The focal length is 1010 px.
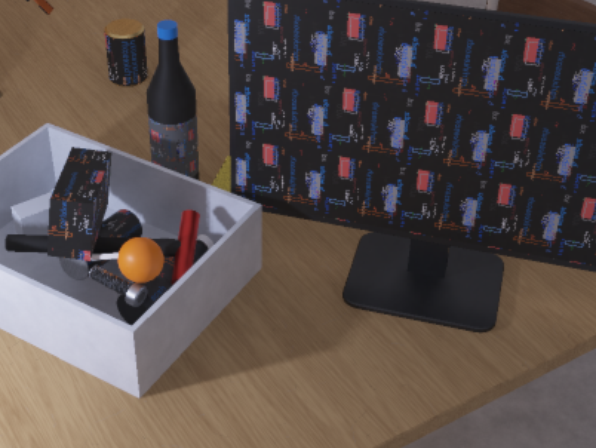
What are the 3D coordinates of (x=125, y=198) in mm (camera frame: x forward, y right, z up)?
(1581, -271, 41)

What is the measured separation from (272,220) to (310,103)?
30.2 cm

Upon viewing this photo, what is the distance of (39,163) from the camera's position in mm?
1596

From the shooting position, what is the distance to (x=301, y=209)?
1472 millimetres

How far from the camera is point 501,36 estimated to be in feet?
4.027

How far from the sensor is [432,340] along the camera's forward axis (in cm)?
141.0

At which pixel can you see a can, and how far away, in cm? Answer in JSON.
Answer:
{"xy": [126, 52], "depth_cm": 185.9}

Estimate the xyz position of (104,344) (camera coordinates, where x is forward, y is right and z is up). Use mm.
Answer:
(1287, -246, -154)

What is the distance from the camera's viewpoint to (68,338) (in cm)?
132.4

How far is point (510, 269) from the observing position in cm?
153.1

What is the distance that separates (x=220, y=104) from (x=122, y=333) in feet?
2.352

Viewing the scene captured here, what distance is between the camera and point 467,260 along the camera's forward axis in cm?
152.9

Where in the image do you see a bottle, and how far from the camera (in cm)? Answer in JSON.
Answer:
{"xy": [172, 109], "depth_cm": 152.4}

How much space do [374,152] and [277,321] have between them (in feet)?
0.900

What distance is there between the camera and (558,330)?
1.433 m
